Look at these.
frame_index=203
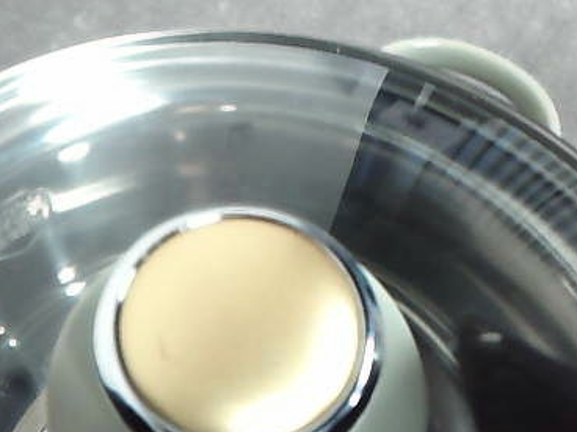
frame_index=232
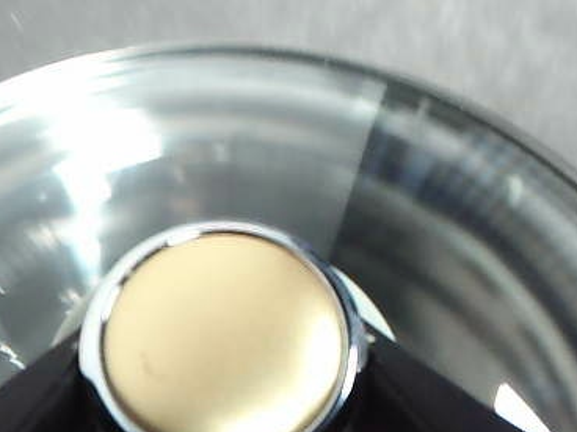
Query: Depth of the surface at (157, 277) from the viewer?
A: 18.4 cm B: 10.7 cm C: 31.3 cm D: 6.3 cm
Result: B
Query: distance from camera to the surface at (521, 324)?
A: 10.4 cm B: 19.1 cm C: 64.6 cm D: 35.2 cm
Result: B
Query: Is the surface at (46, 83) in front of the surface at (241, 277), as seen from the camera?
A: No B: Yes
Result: A
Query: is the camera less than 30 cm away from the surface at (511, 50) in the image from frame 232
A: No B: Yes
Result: A
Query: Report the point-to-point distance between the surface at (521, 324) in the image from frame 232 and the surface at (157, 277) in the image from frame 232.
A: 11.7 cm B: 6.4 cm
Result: A
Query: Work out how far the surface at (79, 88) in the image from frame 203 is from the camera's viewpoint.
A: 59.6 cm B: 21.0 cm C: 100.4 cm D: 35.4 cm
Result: B
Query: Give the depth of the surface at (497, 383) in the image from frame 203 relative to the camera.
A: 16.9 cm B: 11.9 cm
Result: B
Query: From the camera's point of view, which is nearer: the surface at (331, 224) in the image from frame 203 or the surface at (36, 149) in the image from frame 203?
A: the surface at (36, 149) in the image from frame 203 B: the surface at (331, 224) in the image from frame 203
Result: A
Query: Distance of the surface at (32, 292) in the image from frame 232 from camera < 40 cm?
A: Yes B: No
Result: A
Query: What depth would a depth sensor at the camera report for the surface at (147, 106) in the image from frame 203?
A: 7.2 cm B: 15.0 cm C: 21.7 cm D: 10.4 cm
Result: C
